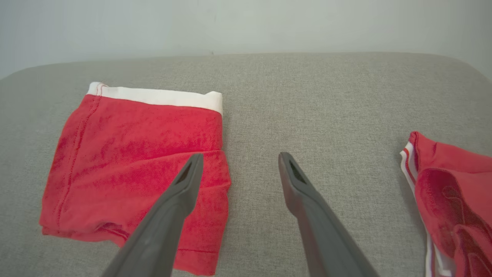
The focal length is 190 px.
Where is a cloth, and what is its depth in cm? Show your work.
Location: (135, 131)
Endpoints: (56, 148), (228, 188)
Span in the image = sqrt((228 - 56)**2 + (188 - 148)**2) = 177 px
True span ~ 17.1 cm
Depth = focal length * true span / span in the image = 190 * 17.1 / 177 = 18.4 cm
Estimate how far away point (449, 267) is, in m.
0.134
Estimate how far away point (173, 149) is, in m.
0.182
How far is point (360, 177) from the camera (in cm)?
19.1
